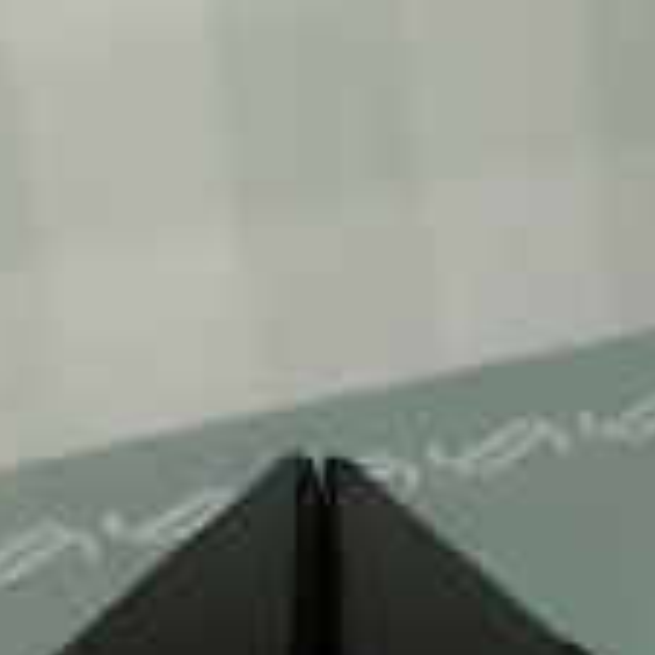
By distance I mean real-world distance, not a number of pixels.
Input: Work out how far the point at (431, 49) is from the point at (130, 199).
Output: approximately 7 cm
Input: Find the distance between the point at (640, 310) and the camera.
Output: approximately 31 cm
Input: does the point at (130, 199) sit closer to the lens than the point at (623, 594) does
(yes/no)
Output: yes
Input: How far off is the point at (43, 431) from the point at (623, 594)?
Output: approximately 14 cm
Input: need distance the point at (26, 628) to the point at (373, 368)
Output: approximately 9 cm
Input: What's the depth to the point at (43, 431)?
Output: approximately 29 cm
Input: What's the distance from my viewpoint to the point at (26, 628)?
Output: approximately 29 cm
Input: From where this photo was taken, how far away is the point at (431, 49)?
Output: approximately 29 cm
